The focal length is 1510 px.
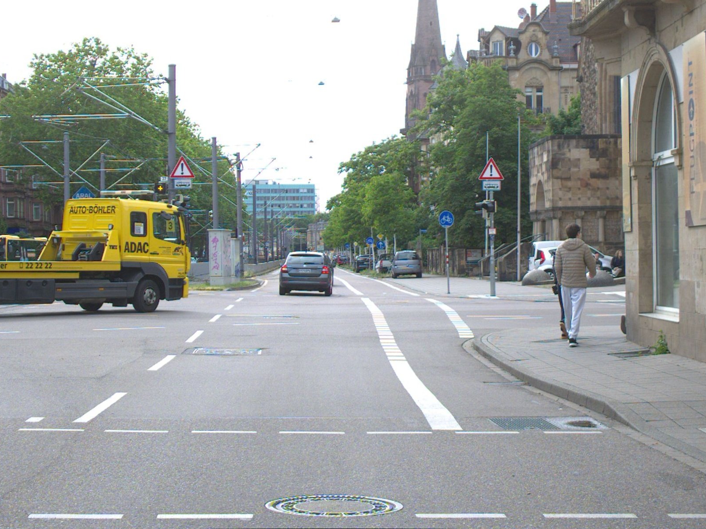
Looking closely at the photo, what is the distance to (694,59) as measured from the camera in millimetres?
18269

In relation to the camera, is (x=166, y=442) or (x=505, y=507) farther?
(x=166, y=442)

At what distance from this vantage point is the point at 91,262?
33182 mm

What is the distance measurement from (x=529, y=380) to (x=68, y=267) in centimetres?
1629

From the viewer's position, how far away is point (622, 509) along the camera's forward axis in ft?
28.2

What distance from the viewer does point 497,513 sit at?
8.50 m

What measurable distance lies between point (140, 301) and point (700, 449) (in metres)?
24.2

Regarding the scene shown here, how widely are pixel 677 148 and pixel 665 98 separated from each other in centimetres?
77

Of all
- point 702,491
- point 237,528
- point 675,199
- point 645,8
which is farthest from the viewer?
point 675,199

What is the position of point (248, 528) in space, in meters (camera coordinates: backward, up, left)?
(-7.96, -1.38, 0.55)

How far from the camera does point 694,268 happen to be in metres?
18.7

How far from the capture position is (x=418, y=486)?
30.9 ft

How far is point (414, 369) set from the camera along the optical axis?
20194mm

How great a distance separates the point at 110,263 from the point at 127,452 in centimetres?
2309

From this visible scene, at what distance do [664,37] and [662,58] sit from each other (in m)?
0.39

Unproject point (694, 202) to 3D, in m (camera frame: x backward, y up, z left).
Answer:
(-18.59, 0.76, -4.18)

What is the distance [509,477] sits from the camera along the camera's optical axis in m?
9.95

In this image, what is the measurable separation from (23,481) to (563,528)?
3499mm

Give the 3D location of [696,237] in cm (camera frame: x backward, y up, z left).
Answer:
(-1860, 33, -420)

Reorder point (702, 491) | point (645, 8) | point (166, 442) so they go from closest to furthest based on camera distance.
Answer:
point (702, 491)
point (166, 442)
point (645, 8)

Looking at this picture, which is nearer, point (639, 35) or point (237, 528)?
point (237, 528)

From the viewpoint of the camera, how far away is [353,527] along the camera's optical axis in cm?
800

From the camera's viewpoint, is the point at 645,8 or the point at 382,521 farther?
the point at 645,8
